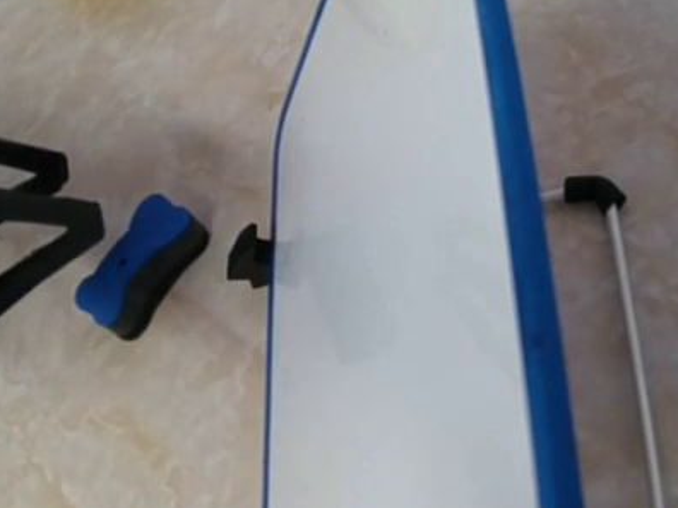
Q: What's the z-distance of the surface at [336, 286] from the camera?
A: 26.0 centimeters
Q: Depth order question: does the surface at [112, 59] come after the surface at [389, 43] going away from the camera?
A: yes
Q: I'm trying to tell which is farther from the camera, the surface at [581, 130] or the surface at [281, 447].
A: the surface at [581, 130]
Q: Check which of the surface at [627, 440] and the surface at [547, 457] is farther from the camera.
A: the surface at [627, 440]
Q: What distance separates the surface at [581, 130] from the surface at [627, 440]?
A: 13.7 centimeters
